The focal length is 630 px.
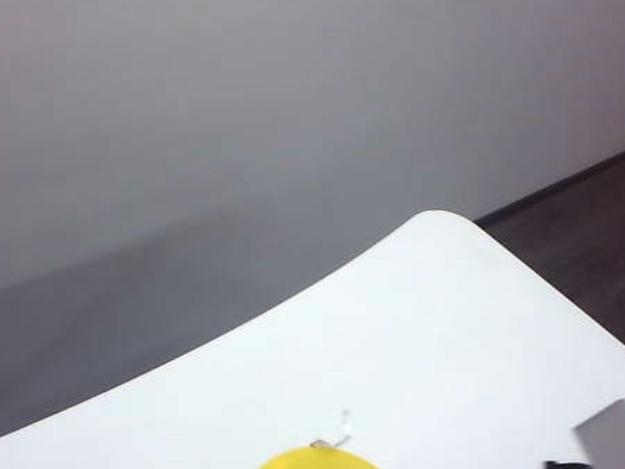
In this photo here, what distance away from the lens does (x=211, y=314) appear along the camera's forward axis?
114.8 centimetres

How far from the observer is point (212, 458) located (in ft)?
1.458

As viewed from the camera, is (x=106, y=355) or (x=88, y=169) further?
(x=106, y=355)

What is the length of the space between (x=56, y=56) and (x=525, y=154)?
1.251 meters

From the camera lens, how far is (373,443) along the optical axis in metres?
0.483

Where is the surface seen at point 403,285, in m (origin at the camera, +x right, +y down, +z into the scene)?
(0.089, 0.050, 0.619)

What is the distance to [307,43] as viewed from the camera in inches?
35.17

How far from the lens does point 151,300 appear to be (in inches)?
40.05

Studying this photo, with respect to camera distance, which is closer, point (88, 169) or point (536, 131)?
point (88, 169)

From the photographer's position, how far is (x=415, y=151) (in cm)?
127.6

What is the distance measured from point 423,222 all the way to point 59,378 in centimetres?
63.5

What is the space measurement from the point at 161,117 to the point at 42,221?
197 mm

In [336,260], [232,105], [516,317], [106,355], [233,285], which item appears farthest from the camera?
[336,260]

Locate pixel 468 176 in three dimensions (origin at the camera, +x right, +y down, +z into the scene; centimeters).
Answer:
(36.2, -13.5, 149.5)

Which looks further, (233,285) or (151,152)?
(233,285)

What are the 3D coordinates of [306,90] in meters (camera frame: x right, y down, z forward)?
(-0.010, -0.216, 0.952)

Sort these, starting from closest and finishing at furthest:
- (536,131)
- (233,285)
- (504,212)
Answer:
(233,285)
(536,131)
(504,212)

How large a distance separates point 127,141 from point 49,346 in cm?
35.0

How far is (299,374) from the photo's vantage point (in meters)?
0.514

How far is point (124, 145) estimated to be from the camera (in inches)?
31.33

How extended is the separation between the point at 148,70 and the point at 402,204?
75.7cm

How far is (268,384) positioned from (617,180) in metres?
2.041

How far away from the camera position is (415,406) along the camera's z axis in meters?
0.516
